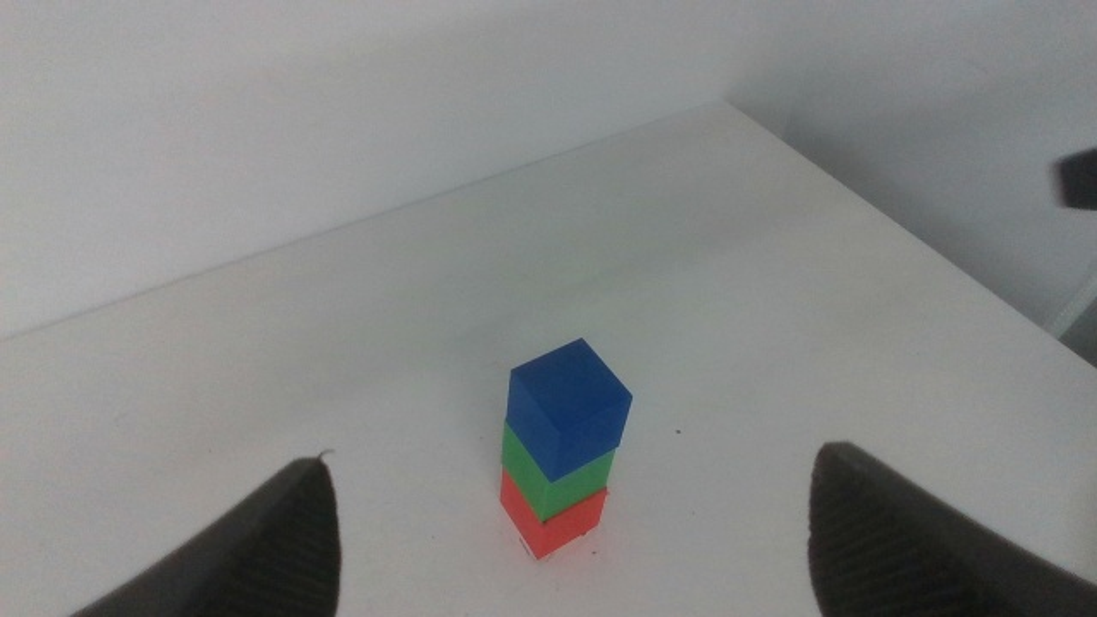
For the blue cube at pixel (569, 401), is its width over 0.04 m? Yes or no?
yes

